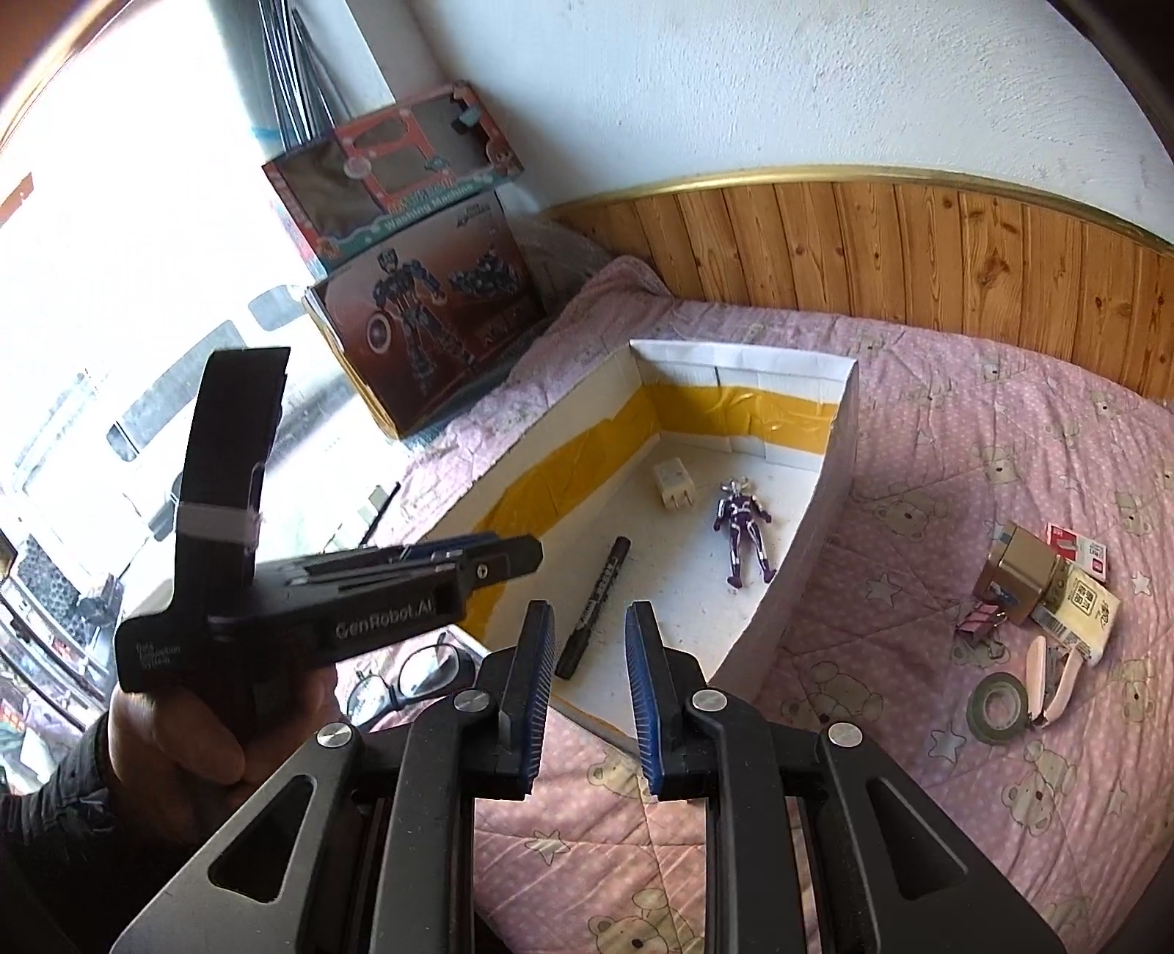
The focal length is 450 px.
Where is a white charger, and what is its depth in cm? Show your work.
Position in the image: (671, 483)
Edge pixels: (666, 459), (683, 508)
Span in pixels = sqrt((683 - 666)^2 + (508 - 459)^2) = 52 px
True span ≈ 5.1 cm
Distance from the camera = focal length * true span / span in pixels = 450 * 5.1 / 52 = 44.1 cm
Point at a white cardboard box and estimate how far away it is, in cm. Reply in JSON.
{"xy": [741, 359], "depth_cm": 35.3}
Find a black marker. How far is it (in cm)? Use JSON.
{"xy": [594, 609], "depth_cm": 34.7}
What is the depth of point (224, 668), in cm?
9.0
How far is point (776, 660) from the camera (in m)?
0.276
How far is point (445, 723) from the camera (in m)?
0.071
